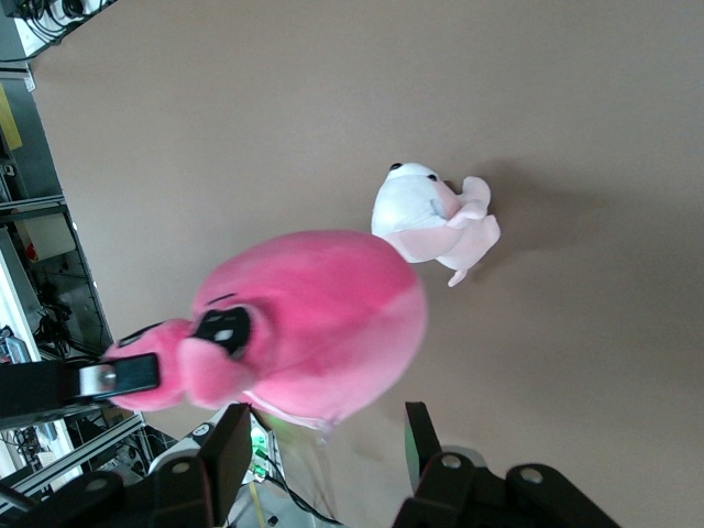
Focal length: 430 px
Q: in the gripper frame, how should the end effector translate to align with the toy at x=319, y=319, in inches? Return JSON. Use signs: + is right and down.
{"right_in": -0.1, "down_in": -1.5}

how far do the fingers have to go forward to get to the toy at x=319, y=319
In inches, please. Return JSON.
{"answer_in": 0.4}

